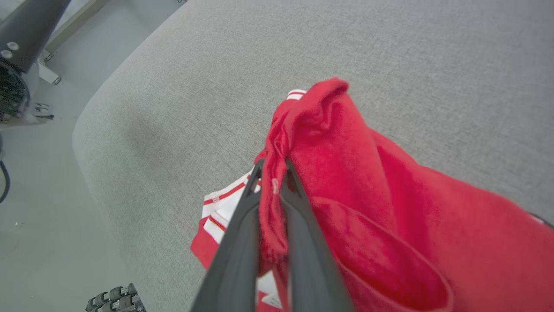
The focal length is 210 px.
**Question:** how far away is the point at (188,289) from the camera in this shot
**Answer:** 16.7 cm

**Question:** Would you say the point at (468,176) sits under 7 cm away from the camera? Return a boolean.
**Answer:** false

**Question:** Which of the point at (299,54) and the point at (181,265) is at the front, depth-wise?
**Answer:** the point at (181,265)

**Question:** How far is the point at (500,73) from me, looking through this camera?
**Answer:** 15.7 cm

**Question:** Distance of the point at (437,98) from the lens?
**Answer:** 16.2 cm

